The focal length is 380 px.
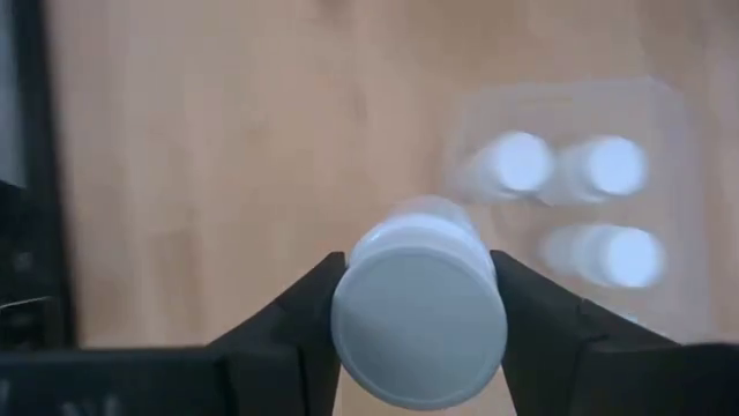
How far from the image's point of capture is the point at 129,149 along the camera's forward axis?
28.6 cm

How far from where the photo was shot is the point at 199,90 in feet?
0.952

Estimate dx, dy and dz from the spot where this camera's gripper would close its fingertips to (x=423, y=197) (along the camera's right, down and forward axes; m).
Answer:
(0.032, -0.026, 0.187)

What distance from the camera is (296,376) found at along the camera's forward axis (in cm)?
6.2

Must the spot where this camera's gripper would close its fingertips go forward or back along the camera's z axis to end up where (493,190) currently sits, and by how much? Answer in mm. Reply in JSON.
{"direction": "forward", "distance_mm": 137}

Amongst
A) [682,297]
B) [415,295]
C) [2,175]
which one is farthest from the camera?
[682,297]

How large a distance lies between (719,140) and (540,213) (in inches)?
6.67

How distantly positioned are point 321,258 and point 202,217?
0.096 metres

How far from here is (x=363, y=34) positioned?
0.982 feet

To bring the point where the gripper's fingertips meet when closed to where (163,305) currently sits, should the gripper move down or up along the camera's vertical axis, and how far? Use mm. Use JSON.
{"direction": "down", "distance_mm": 57}

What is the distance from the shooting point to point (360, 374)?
0.082m

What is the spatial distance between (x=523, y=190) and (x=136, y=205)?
27.9 centimetres

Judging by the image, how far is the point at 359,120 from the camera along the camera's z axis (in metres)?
0.296

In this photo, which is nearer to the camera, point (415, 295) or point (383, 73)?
point (415, 295)

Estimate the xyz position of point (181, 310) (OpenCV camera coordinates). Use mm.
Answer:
(-143, 79, 283)

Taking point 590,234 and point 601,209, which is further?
point 601,209

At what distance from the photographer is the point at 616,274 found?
0.730 feet

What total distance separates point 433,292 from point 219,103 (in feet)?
0.882

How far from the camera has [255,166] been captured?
0.952 ft

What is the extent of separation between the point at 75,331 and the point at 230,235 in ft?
0.444

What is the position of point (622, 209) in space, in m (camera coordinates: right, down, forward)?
(0.210, 0.002, 0.307)

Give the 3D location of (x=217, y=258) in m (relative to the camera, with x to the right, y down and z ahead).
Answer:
(-0.116, 0.039, 0.286)

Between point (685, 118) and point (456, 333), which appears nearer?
point (456, 333)

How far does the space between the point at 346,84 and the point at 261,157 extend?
88mm

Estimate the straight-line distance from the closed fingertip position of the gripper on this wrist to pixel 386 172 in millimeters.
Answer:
192

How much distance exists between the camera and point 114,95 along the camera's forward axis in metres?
0.287

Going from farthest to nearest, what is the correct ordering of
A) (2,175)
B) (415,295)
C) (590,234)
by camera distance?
(2,175), (590,234), (415,295)
